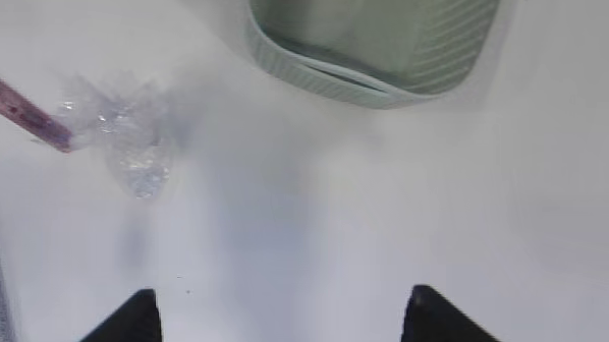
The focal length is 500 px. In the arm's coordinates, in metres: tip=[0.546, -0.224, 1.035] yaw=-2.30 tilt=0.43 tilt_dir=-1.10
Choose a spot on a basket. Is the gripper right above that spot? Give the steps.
Basket: at (375, 32)
Spot straight below the gripper: (218, 222)
Gap right in the image: about 0.122 m
Gap up in the image: about 0.144 m
Image right, in the arm's axes = (cos(yaw), sin(yaw)) = (cos(-2.30), sin(-2.30)) = (-0.666, -0.746)
Image up, in the arm's axes = (-sin(yaw), cos(yaw)) = (0.746, -0.666)
Move = gap right * image right + gap up * image up = 0.122 * (-0.666, -0.746) + 0.144 * (0.746, -0.666) = (0.026, -0.187) m
Goal = tip + move = (0.546, -0.224) + (0.026, -0.187) = (0.572, -0.411) m
Distance to move = sqrt(0.026^2 + (-0.187)^2) = 0.189 m
Lined up (within 0.02 m)? 0.189 >= 0.02, so no
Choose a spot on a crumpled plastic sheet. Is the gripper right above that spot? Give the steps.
Crumpled plastic sheet: at (124, 128)
Spot straight below the gripper: (218, 222)
Gap right in the image: about -0.066 m
Gap up in the image: about 0.067 m
Image right, in the arm's axes = (cos(yaw), sin(yaw)) = (cos(-2.30), sin(-2.30)) = (-0.666, -0.746)
Image up, in the arm's axes = (-sin(yaw), cos(yaw)) = (0.746, -0.666)
Move = gap right * image right + gap up * image up = -0.066 * (-0.666, -0.746) + 0.067 * (0.746, -0.666) = (0.094, 0.005) m
Goal = tip + move = (0.546, -0.224) + (0.094, 0.005) = (0.640, -0.219) m
Distance to move = sqrt(0.094^2 + 0.005^2) = 0.094 m
Lined up (within 0.02 m)? 0.094 >= 0.02, so no
